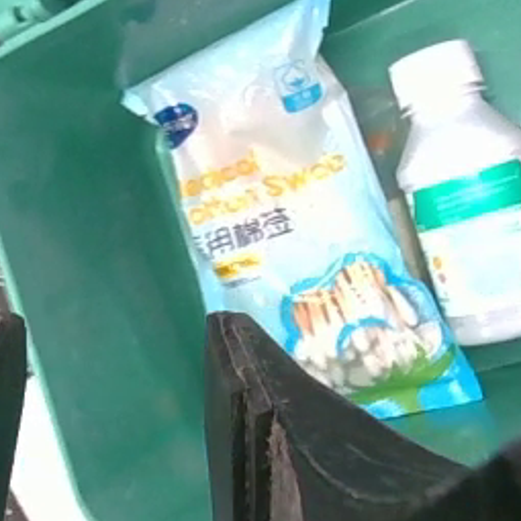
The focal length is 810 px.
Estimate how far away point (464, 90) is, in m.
0.264
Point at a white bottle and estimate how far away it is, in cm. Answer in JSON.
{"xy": [470, 178], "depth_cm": 25.7}
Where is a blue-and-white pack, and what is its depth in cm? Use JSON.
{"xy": [293, 248], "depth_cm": 28.7}
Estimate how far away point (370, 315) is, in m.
0.279
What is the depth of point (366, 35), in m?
0.311
